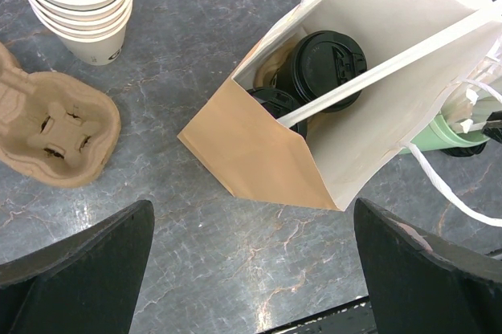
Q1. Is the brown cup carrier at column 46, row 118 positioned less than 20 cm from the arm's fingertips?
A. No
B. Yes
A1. A.

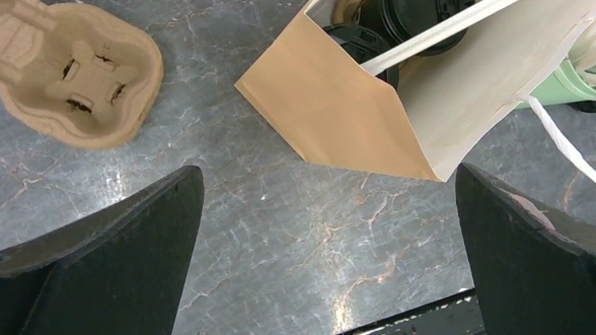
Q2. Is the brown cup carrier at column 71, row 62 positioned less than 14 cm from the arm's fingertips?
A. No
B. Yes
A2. A.

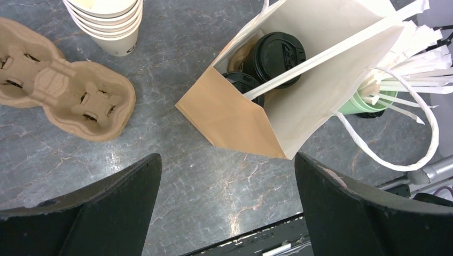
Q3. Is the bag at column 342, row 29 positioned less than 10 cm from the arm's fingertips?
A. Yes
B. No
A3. B.

